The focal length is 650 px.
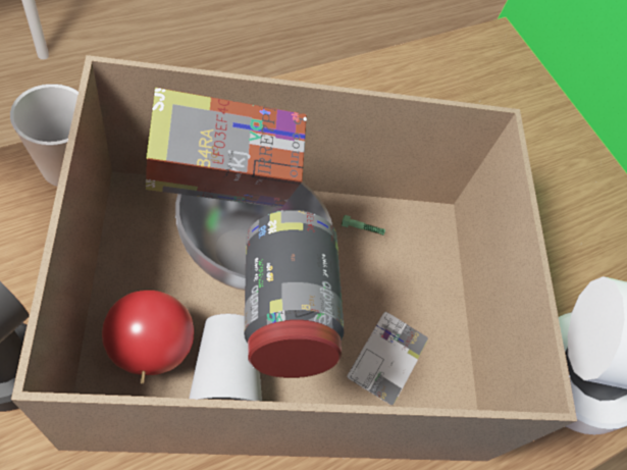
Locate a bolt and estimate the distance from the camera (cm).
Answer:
(361, 225), 71.9 cm

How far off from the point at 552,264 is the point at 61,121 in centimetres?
56.5

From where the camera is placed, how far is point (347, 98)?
606 mm

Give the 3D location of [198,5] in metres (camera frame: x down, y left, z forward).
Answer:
(-0.676, 0.339, 1.948)

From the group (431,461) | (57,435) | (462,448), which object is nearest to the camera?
(57,435)

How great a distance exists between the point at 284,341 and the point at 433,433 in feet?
0.535

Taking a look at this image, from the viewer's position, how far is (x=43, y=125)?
676 mm

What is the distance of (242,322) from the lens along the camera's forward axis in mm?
592

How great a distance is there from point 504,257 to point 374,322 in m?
0.149

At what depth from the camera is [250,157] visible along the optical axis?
517 mm

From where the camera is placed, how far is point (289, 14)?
1994 millimetres

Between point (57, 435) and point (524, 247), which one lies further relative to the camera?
point (524, 247)

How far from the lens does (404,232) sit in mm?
735

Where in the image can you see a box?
(224, 149)

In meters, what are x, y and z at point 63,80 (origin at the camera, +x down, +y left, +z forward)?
(-0.406, 0.656, 1.735)

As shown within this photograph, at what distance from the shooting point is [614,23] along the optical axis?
79.0cm

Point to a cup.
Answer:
(45, 123)

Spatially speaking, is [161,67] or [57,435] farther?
[161,67]

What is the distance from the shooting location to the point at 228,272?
1.762ft

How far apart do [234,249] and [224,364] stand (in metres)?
0.116
